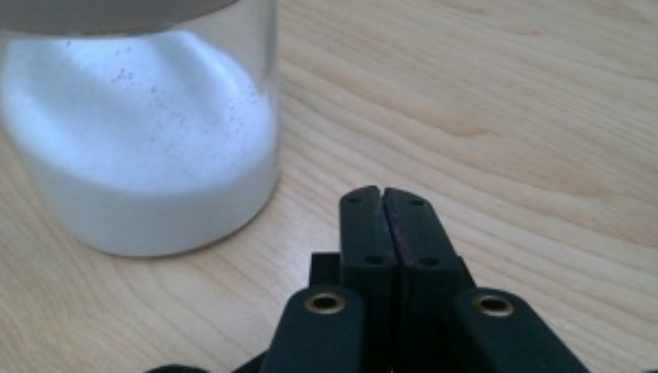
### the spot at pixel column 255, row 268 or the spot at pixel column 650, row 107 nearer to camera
The spot at pixel column 255, row 268.

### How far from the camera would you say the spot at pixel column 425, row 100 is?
Roughly 211 mm.

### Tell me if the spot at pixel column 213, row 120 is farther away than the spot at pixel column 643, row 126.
Nope.

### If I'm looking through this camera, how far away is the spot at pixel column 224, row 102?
Roughly 122 mm.

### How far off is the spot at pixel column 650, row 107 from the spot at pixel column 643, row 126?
Roughly 18 mm.

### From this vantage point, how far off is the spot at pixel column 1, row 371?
Roughly 120 mm.

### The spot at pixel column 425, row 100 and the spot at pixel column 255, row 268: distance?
Roughly 111 mm.

